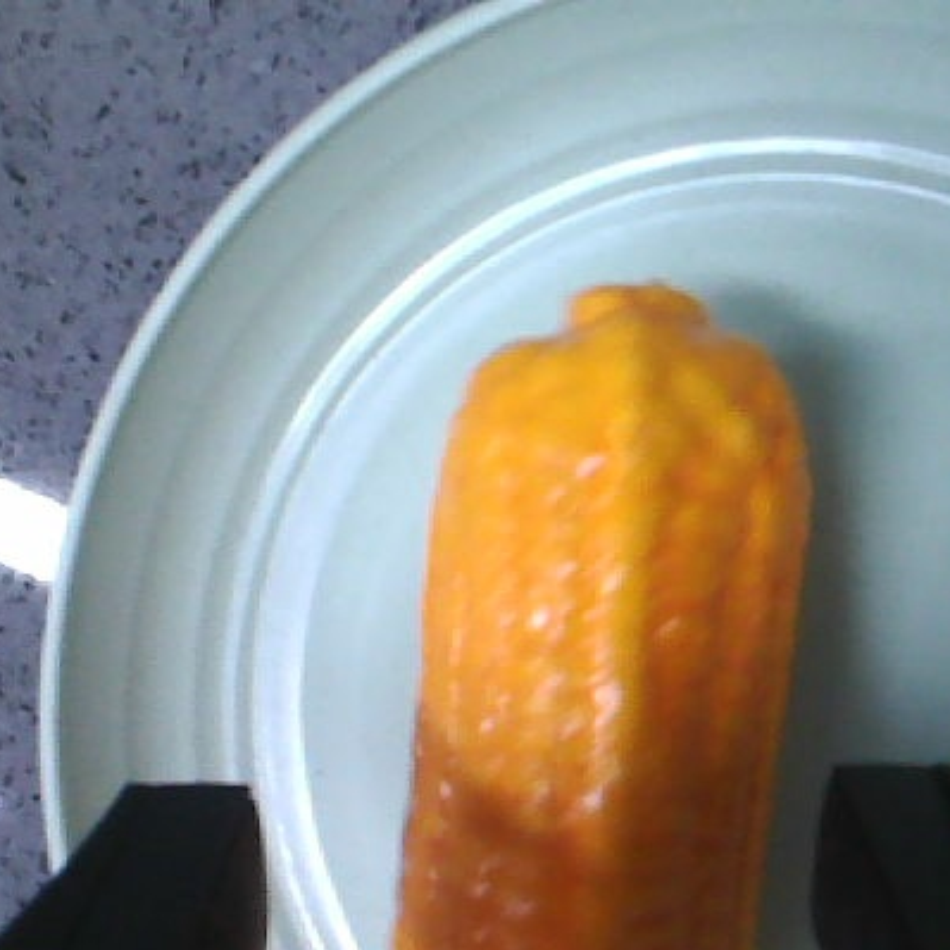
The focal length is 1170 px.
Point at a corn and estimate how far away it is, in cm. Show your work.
Location: (622, 505)
Edge pixels: (420, 703), (776, 740)
Size in pixels = √((776 − 420)² + (740 − 703)²) = 358 px
Physical size ≈ 4.2 cm
Depth = focal length × physical size / size in pixels = 1170 × 4.2 / 358 = 13.7 cm
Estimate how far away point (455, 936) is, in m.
0.135
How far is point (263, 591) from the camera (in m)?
0.189
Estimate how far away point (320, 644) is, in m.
0.188
